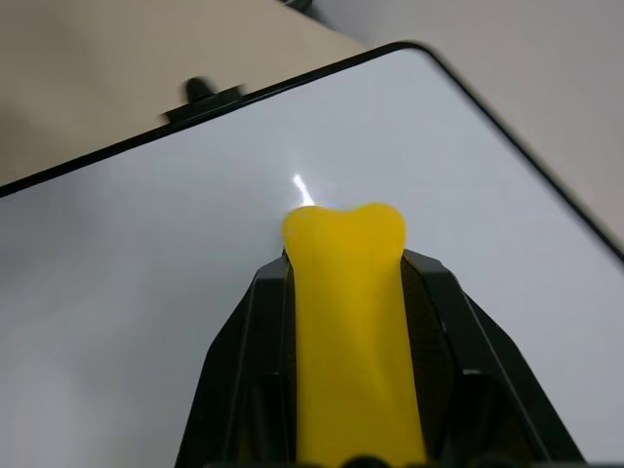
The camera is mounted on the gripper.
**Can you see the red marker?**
no

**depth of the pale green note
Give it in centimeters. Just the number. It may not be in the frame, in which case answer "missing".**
missing

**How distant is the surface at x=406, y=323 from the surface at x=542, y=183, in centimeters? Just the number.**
7.0

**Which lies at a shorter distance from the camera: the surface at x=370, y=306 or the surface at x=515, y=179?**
surface at x=370, y=306

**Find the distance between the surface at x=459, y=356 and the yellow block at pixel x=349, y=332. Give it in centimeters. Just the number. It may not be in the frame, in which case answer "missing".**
2.7

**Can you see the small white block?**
no

